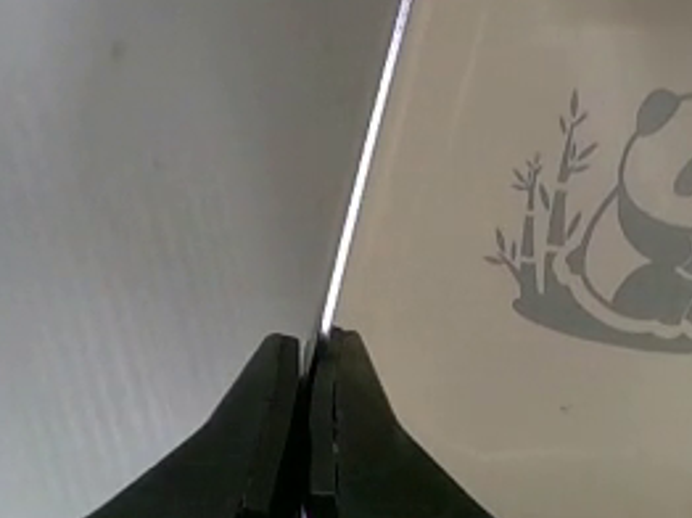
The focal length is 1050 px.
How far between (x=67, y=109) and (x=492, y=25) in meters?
0.089

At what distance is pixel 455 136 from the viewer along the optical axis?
179mm

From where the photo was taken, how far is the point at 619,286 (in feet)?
0.621

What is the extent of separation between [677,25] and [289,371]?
0.102m

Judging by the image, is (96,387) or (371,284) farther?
(96,387)

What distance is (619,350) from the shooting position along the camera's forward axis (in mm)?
192

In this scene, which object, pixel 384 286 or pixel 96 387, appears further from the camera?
pixel 96 387

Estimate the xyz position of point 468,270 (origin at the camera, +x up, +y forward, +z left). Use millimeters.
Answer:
(-2, 184, -21)

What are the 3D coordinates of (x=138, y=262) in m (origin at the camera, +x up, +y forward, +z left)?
(-0.001, 0.220, 0.043)

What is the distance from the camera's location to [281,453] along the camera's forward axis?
0.325 ft

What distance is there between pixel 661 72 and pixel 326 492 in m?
0.122

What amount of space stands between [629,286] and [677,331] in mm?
14

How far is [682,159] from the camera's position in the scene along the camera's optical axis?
18.7 centimetres

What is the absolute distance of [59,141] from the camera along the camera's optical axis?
0.212 meters

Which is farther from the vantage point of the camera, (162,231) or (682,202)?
(162,231)

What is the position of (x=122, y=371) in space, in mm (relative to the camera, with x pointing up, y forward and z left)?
(-24, 224, 48)

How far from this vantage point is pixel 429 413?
0.186 meters

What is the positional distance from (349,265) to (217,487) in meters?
0.093

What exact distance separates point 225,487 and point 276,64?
140mm

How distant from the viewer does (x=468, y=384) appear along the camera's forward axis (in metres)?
0.187

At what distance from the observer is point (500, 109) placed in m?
0.179
